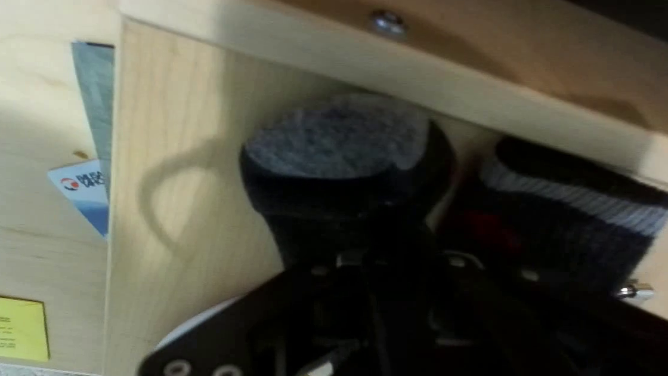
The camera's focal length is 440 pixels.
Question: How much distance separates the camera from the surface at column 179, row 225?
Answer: around 8 in

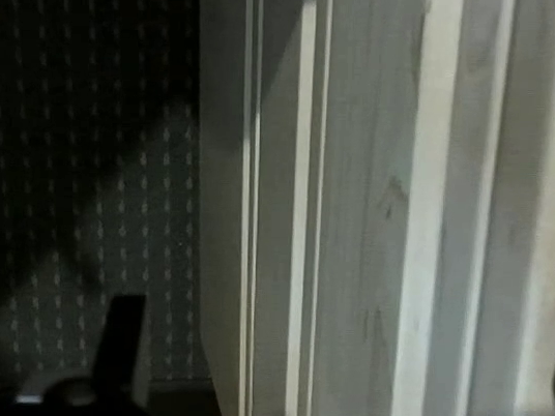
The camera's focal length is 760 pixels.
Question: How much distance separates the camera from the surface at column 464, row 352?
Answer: around 8 in

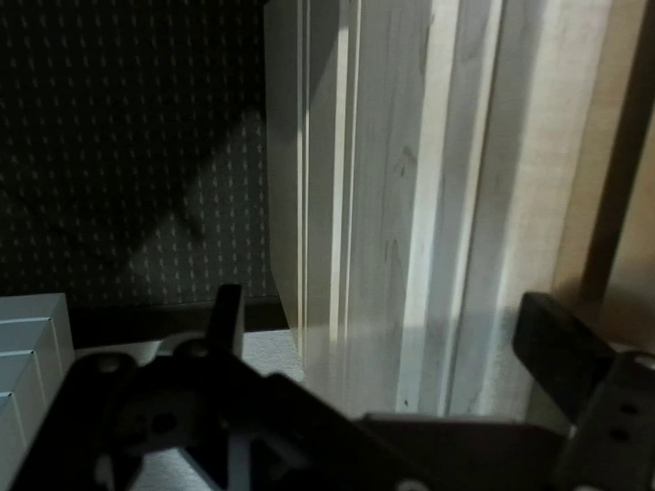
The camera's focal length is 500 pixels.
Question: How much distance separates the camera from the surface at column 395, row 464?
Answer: around 3 in

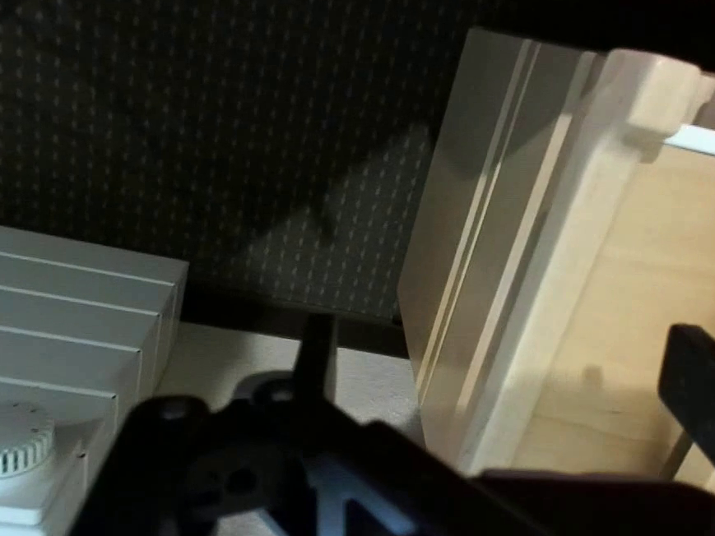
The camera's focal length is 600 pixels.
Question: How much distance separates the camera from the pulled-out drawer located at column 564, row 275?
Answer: around 10 in

